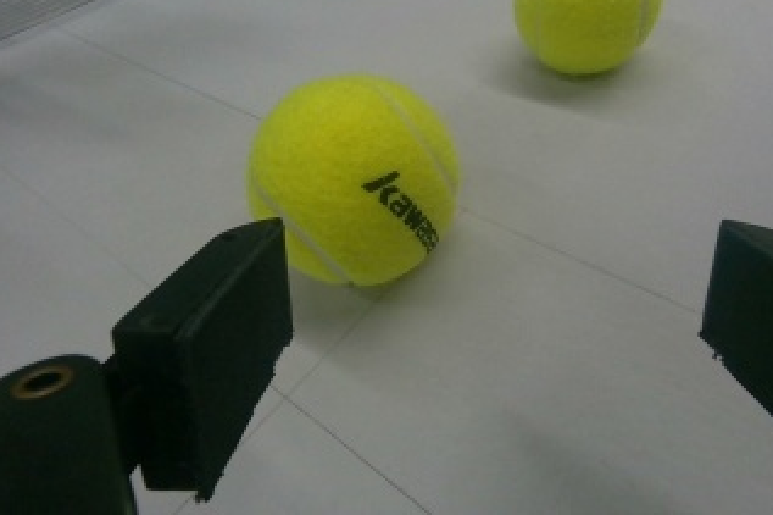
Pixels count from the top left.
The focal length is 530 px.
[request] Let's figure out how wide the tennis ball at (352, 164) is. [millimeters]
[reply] 61 mm
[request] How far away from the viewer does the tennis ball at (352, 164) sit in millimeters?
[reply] 142 mm
